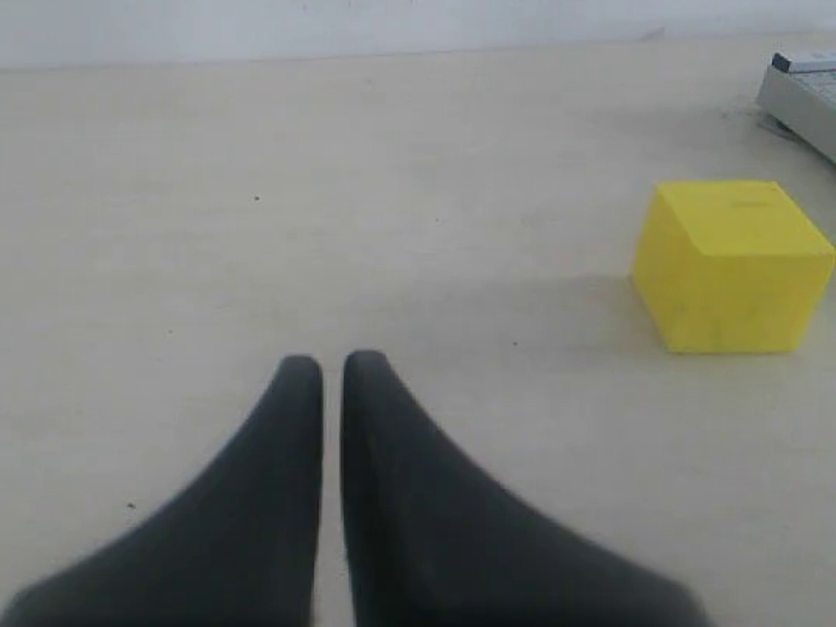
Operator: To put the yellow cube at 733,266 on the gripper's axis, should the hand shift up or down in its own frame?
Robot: It's down in the gripper's frame.
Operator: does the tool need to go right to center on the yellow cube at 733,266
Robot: Yes.
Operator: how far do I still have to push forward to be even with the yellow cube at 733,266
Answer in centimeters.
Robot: Something like 21.6 centimeters.
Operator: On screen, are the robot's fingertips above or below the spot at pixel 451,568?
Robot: In the image, the robot's fingertips are above the spot at pixel 451,568.
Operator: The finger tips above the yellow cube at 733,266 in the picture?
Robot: No.
